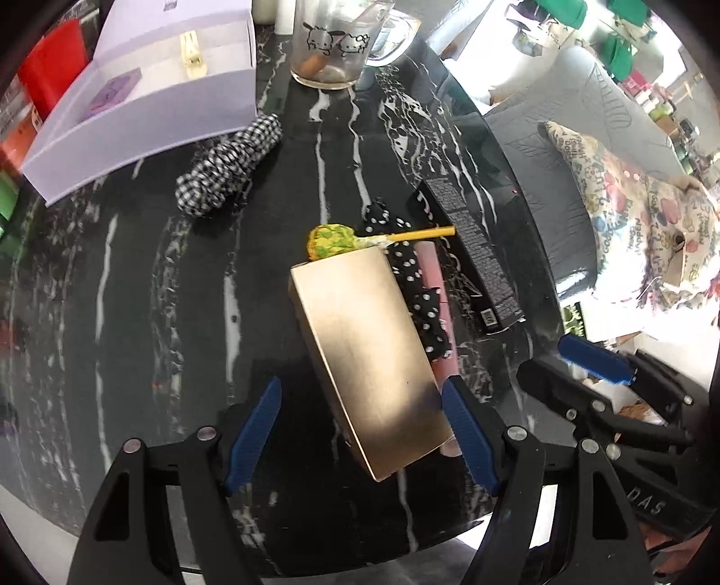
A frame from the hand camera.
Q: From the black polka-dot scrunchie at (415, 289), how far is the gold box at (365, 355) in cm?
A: 5.6 cm
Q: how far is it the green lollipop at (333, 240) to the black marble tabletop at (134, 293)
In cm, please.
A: 12.6 cm
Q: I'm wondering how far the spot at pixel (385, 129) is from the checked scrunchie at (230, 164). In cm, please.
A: 14.6 cm
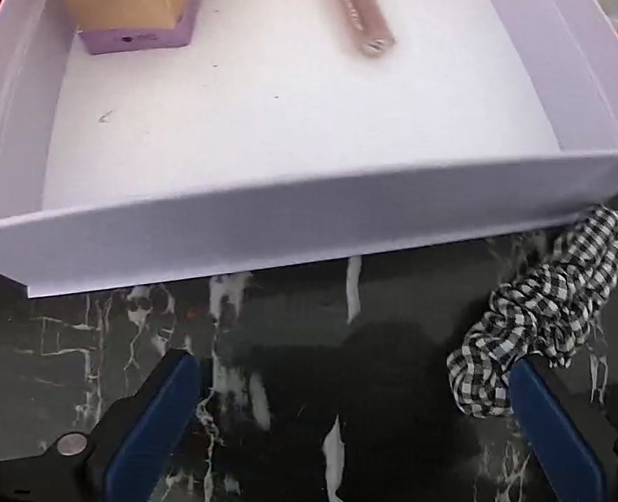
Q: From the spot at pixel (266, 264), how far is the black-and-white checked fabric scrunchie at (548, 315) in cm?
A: 9.7 cm
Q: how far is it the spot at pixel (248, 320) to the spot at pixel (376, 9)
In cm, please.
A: 13.5 cm
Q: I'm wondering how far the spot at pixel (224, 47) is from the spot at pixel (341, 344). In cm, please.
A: 12.8 cm
